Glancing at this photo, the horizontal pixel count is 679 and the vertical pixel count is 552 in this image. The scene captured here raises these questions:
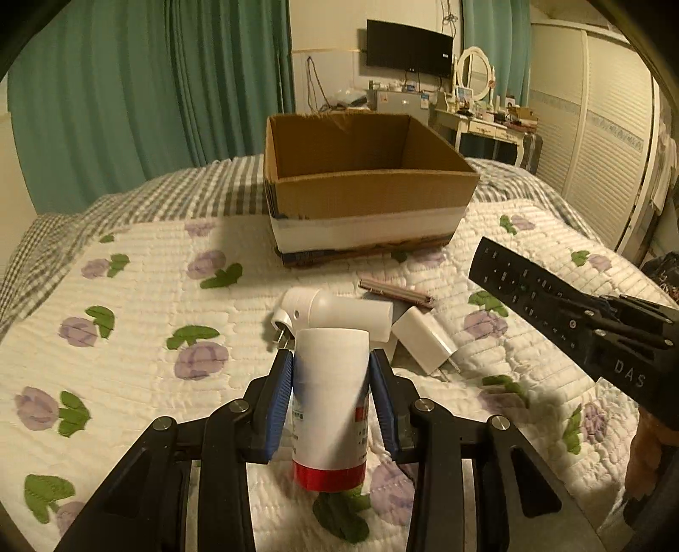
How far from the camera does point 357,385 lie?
4.05 inches

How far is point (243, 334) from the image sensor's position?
8.82 inches

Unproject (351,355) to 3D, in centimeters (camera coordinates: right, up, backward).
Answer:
(0.9, -2.7, -10.6)

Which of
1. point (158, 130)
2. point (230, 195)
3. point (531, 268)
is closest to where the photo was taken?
point (531, 268)

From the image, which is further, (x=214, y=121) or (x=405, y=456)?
(x=214, y=121)

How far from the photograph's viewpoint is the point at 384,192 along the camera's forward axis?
0.216 meters

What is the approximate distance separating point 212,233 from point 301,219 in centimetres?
15.1

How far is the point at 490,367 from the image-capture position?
187 millimetres

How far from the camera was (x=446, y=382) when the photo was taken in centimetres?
18.0

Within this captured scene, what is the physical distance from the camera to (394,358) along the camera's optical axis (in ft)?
0.684

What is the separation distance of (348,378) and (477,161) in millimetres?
659

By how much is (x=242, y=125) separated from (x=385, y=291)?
2141mm

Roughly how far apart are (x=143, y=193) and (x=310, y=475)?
0.534 metres

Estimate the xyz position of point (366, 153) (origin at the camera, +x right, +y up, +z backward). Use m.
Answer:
(0.057, 0.214, -0.365)

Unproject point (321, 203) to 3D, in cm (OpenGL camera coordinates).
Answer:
(-0.6, 7.4, -21.4)

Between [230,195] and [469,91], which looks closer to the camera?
[230,195]

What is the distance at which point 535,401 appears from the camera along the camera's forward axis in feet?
0.496

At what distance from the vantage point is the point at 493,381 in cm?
17.6

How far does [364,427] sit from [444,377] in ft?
0.368

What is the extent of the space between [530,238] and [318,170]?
340 mm

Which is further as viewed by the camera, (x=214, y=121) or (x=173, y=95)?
(x=214, y=121)

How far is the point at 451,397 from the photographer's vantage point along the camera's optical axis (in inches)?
6.57

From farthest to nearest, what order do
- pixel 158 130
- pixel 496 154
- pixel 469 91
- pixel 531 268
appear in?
1. pixel 496 154
2. pixel 469 91
3. pixel 158 130
4. pixel 531 268
